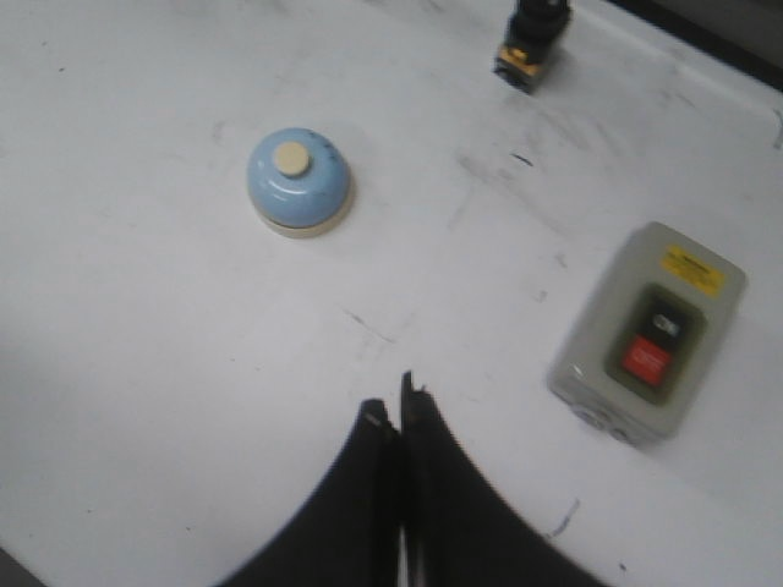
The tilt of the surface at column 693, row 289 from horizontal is 4°.
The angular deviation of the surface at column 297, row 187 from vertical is 60°.
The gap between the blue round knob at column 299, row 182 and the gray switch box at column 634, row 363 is 142mm.
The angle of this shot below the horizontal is 76°.
